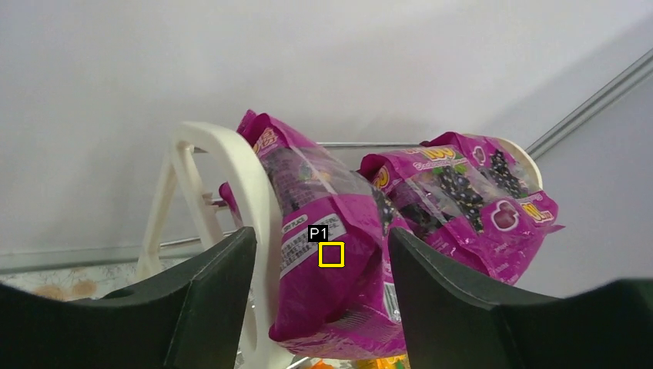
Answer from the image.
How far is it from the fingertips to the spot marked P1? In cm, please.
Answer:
1.2 centimeters
